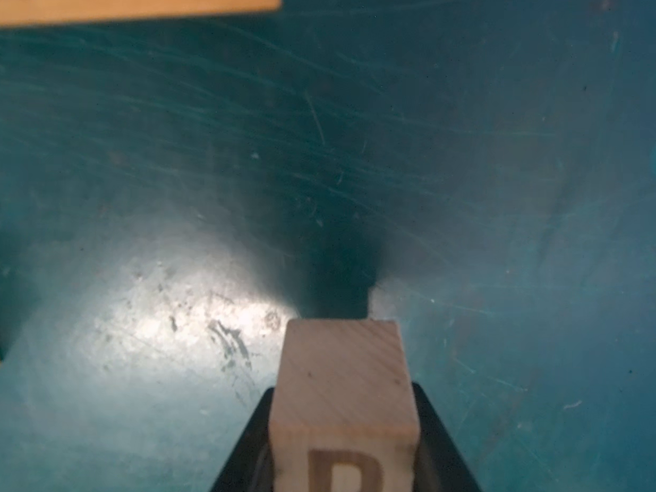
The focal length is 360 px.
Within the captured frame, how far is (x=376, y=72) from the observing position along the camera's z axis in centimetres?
10.0

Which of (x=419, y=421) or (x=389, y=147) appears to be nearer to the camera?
(x=419, y=421)

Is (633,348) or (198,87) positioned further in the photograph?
(633,348)

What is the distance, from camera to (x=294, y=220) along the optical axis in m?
0.111

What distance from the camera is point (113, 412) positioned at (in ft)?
0.414

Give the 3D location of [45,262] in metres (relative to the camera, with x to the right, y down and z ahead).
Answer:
(-0.083, 0.004, 0.107)

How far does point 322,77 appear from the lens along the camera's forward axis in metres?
0.098

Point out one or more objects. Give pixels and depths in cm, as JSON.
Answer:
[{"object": "worktop", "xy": [597, 184], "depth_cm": 12.0}]

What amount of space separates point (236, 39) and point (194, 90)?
0.68 inches

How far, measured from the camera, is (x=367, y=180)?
0.360 feet

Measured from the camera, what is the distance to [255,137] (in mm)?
102

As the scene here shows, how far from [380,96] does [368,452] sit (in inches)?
3.31

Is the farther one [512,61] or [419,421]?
[512,61]

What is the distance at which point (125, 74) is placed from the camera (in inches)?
3.64

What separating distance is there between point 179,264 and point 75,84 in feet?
0.174

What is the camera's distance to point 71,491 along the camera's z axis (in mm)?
135

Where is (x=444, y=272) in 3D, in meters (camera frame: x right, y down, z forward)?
(0.040, 0.008, 0.124)
